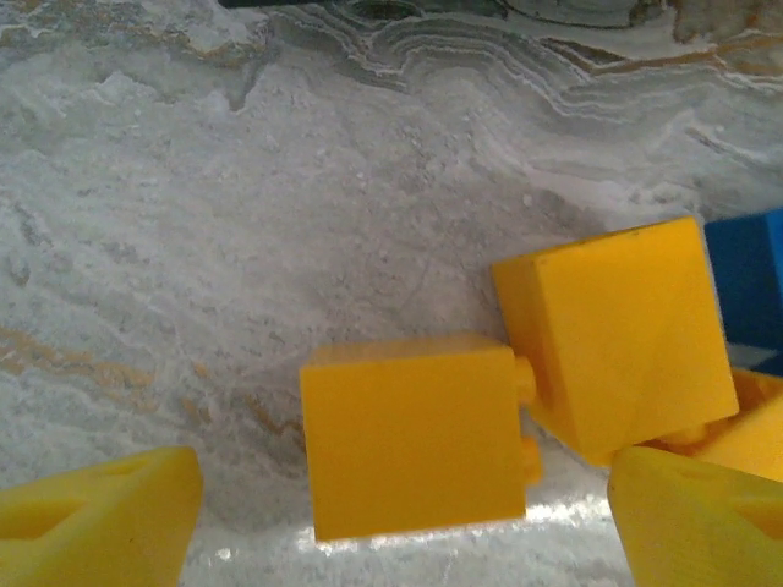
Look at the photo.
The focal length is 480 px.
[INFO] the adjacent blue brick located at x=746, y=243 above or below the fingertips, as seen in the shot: above
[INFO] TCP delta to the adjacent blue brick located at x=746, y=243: 3 in to the right, then 1 in up, then 1 in forward
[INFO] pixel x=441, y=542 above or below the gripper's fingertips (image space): below
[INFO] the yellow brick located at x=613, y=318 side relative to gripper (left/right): right
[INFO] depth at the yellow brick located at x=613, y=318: 3 in
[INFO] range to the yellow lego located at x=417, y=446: 3 in
